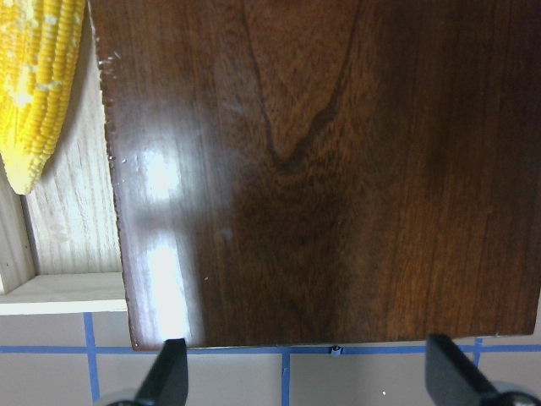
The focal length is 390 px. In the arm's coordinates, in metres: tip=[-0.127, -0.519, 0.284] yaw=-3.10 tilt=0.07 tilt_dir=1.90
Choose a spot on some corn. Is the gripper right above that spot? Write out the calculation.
Corn: pixel (40, 30)
Spot straight below the gripper: (291, 275)
Gap right in the picture: about -0.153 m
Gap up in the picture: about 0.151 m
Picture right, in the arm's axes = (cos(yaw), sin(yaw)) = (cos(-3.10), sin(-3.10)) = (-0.999, -0.042)
Picture up, in the arm's axes = (-sin(yaw), cos(yaw)) = (0.042, -0.999)
Move = gap right * picture right + gap up * picture up = -0.153 * (-0.999, -0.042) + 0.151 * (0.042, -0.999) = (0.159, -0.144) m
New position = tip + move = (-0.127, -0.519) + (0.159, -0.144) = (0.032, -0.663) m
Length of the move = sqrt(0.159^2 + (-0.144)^2) = 0.215 m
Lined up (within 0.02 m)? 0.215 >= 0.02, so no
